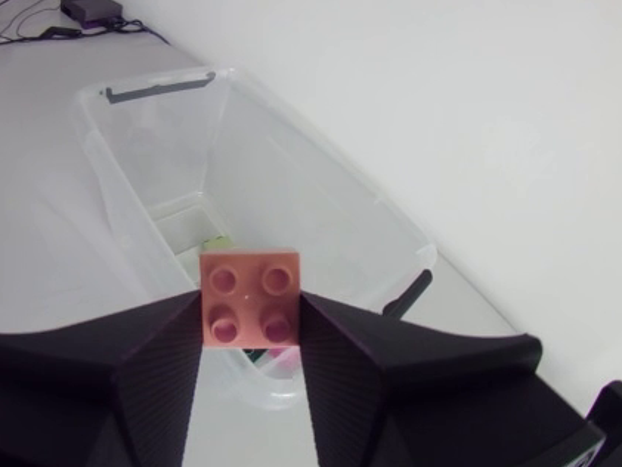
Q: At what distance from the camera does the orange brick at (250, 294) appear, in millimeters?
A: 100
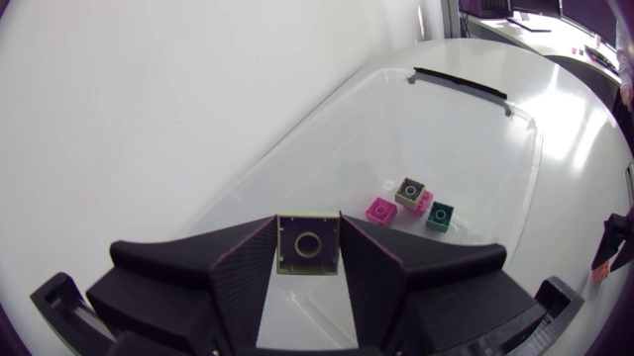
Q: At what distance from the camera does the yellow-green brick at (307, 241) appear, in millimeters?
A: 99
